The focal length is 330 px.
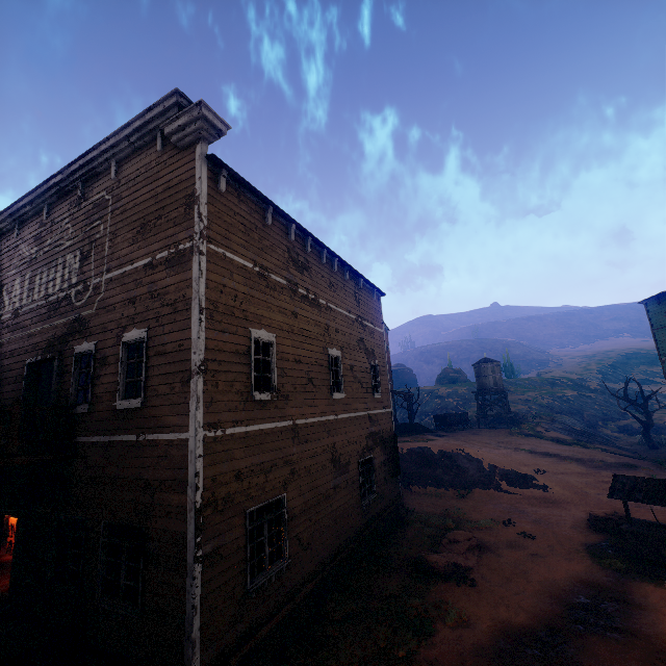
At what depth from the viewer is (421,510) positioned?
657 inches

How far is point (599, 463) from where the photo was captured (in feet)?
70.3

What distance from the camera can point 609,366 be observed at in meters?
58.8

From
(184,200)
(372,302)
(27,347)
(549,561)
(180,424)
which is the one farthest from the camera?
(372,302)

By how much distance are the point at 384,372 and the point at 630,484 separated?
9.71 m

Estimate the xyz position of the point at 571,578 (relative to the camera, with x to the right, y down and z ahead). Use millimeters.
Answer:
(6987, 7170, 9742)

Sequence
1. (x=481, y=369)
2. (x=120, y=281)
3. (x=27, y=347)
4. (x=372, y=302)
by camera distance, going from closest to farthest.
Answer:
(x=120, y=281) → (x=27, y=347) → (x=372, y=302) → (x=481, y=369)

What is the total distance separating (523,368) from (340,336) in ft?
233

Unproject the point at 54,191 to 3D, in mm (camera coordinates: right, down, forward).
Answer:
(-8712, -4413, 10422)

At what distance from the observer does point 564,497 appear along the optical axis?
16578 mm

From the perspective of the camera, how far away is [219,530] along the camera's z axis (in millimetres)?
6375

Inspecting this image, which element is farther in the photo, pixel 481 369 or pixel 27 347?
pixel 481 369

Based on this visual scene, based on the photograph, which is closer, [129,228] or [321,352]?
[129,228]

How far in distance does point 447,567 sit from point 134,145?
49.5 feet

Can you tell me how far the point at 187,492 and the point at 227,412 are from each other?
162 centimetres

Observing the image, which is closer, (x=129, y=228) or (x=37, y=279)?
(x=129, y=228)

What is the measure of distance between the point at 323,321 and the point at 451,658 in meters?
9.07

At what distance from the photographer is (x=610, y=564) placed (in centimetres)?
1036

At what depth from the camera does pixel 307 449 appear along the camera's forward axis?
31.1ft

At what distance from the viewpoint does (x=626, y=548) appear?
35.6ft

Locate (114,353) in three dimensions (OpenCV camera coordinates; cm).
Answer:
(-515, 48, 786)

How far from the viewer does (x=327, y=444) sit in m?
10.5

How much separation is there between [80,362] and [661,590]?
16460 millimetres
